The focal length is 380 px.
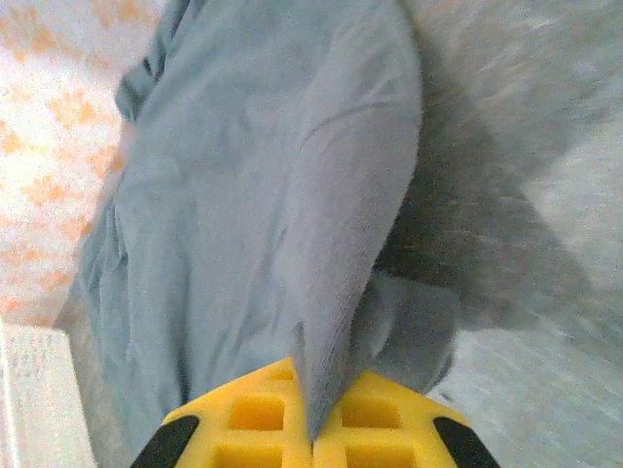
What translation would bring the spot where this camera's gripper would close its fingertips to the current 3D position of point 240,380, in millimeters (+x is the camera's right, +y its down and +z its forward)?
(-15, -5, -17)

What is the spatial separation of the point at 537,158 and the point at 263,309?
0.24 meters

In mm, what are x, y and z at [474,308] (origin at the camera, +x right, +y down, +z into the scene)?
(98, 48, 234)

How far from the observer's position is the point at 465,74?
246 millimetres

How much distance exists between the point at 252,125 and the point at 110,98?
23.8 centimetres

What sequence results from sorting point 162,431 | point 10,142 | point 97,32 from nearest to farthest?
point 162,431 < point 97,32 < point 10,142

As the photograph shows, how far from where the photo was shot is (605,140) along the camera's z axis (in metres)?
0.20

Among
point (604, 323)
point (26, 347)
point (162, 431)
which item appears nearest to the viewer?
point (162, 431)

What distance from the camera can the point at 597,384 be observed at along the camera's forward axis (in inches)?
7.59

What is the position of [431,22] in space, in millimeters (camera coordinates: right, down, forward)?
(81, -145, 263)

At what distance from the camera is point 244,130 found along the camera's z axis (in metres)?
0.37

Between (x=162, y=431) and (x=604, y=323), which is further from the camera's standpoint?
(x=604, y=323)

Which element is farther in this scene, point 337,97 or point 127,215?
point 127,215

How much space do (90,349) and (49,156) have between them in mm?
333

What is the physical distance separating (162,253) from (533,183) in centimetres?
38.7

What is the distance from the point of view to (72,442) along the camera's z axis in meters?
0.58

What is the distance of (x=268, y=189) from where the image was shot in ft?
1.13

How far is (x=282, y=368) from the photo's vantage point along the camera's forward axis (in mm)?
83

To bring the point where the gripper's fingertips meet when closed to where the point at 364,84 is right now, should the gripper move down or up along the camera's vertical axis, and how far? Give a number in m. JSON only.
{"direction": "up", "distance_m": 0.126}

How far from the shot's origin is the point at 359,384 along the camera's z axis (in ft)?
0.25

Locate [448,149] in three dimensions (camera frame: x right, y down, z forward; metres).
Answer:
(0.088, -0.054, 0.251)

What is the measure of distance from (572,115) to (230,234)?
294mm

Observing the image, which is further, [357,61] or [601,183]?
[357,61]

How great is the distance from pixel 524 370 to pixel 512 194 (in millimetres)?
101

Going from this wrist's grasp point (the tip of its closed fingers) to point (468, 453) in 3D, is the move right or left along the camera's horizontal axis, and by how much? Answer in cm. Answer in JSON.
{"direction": "right", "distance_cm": 2.2}

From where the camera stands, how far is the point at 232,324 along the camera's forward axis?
0.37m

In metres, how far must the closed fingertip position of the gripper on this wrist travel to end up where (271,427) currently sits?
0.02
